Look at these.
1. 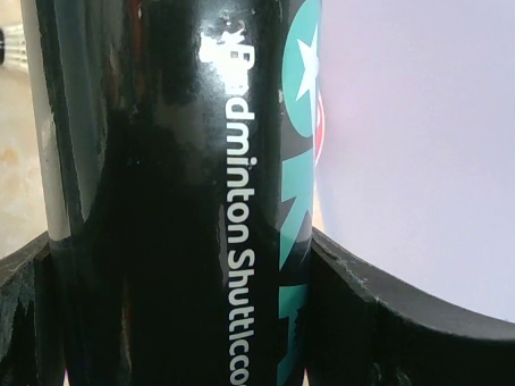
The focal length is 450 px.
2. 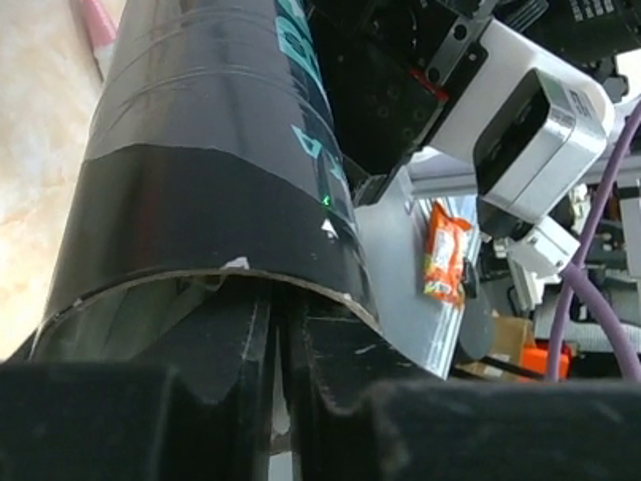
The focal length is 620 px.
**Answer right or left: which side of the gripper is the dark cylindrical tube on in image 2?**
Left

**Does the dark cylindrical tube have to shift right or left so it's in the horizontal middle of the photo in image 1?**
Right

